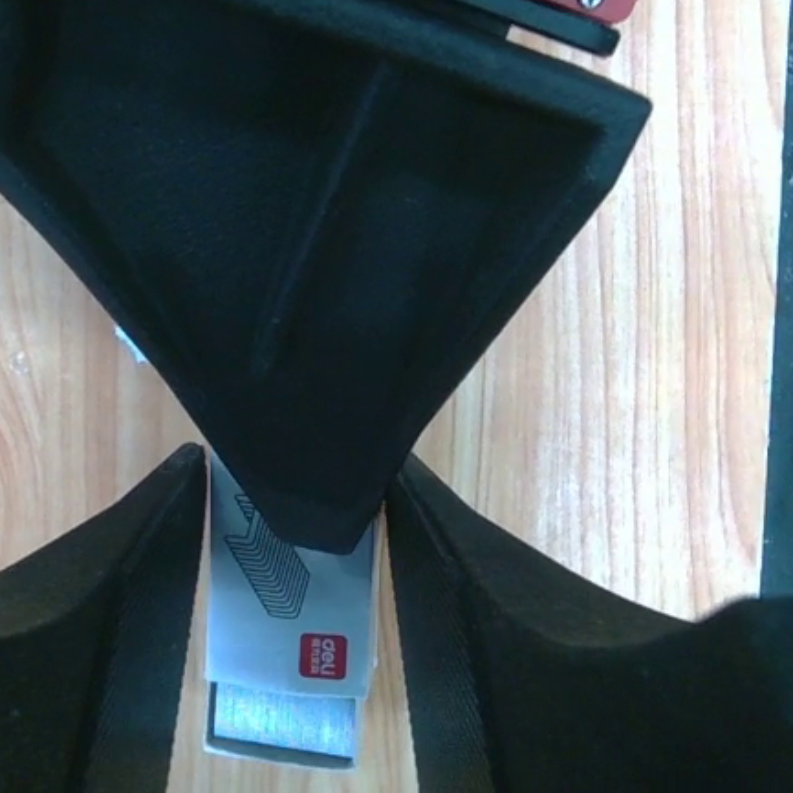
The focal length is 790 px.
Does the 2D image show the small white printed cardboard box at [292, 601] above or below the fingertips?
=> In the 2D image, the small white printed cardboard box at [292, 601] is below the fingertips.
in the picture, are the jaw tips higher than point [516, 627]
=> Yes.
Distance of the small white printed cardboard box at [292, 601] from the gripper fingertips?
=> My estimate: 2.6 centimetres.
